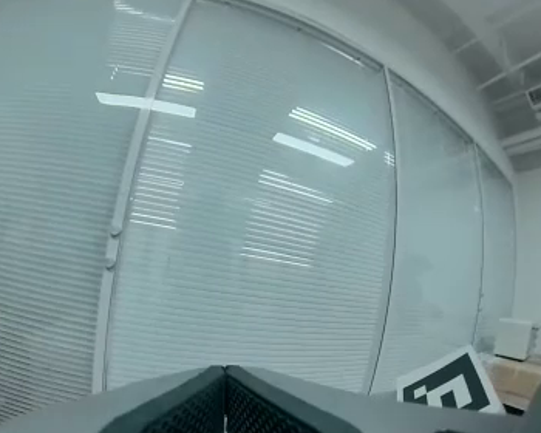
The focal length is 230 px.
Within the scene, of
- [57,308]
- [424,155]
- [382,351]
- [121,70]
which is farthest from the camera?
[424,155]

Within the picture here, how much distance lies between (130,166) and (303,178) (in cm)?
58.4

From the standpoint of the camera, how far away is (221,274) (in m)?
0.68

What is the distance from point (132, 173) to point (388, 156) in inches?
42.51

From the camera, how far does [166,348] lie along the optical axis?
1.881ft

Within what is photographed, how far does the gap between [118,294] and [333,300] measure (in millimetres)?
732

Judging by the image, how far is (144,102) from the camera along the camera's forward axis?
2.223ft

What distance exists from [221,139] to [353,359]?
97.0cm

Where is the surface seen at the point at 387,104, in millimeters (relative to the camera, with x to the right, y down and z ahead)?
(620, -591, 1174)

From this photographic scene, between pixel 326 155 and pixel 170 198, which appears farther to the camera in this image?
pixel 326 155

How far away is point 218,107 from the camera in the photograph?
2.574 feet

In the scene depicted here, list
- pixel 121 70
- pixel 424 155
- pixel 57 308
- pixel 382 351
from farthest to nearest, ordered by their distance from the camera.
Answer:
pixel 424 155 → pixel 382 351 → pixel 121 70 → pixel 57 308

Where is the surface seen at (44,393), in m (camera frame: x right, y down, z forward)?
(-0.682, 0.536, 0.376)

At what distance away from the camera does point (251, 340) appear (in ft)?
2.24

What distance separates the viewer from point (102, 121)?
0.62m

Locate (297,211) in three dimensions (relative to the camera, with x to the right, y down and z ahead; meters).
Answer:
(0.095, -0.019, 0.829)

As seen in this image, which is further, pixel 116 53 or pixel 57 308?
pixel 116 53

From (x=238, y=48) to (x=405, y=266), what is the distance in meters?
1.17

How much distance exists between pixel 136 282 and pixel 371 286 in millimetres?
876

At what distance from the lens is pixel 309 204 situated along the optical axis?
854 millimetres

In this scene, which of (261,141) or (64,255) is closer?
(64,255)

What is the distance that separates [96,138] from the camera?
1.970 feet

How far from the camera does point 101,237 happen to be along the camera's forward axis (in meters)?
0.56
